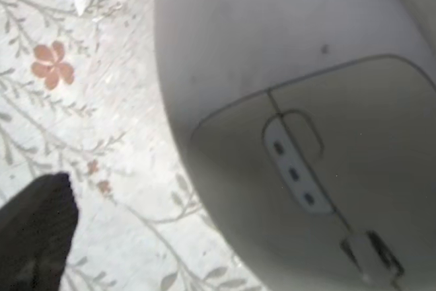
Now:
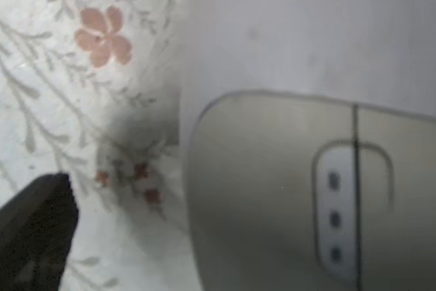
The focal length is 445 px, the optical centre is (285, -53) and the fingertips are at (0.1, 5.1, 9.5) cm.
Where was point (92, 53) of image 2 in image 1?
[46, 79]
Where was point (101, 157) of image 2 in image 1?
[62, 161]
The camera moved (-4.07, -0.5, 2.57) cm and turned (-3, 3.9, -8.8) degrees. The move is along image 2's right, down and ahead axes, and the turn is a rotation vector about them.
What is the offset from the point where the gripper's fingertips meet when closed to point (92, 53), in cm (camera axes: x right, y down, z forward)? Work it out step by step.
Same point in image 1: (46, 79)
Lens distortion: small
With the camera's turn undone = (46, 79) rotated by (3, -3.9, 8.8) degrees = (-8, 18)
Disparity in x = -8 - 92 = -100 px
Pixels from centre = -8 - 285 = -293 px
Depth = (focal length * move right - pixels from centre * move ahead) / disparity = (445 * (-4.07) - (-293) * 2.57) / (-100) = (-1811.15 - (-753.01)) / (-100) = -1058.14 / (-100) = 10.6 cm
Right of the camera = (x - centre x) * depth / focal length = (92 - 285) * 10.6 / 445 = -4.6 cm
Down from the camera = (y - centre y) * depth / focal length = (53 - (-53)) * 10.6 / 445 = 2.5 cm
From the fingertips = (right, down, depth) - fingertips = (-4.6, 2.5, 10.6) - (0.1, 5.1, 9.5) = (-4.7, -2.6, 1.1) cm
Between the fingers? no
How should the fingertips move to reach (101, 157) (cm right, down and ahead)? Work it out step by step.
Same point in image 1: (62, 161)
Lens distortion: small
With the camera's turn undone = (62, 161) rotated by (3, -3.9, 8.8) degrees = (-1, 102)
Disparity in x = -1 - 101 = -102 px
Pixels from centre = -1 - 285 = -286 px
Depth = (focal length * move right - pixels from centre * move ahead) / disparity = (445 * (-4.07) - (-286) * 2.57) / (-102) = (-1811.15 - (-735.02)) / (-102) = -1076.13 / (-102) = 10.6 cm
Right of the camera ~ -4.4 cm
Down from the camera ~ 4.7 cm
From the fingertips = (right, down, depth) - fingertips = (-4.4, 4.7, 10.6) - (0.1, 5.1, 9.5) = (-4.5, -0.4, 1.1) cm
Between the fingers? maybe
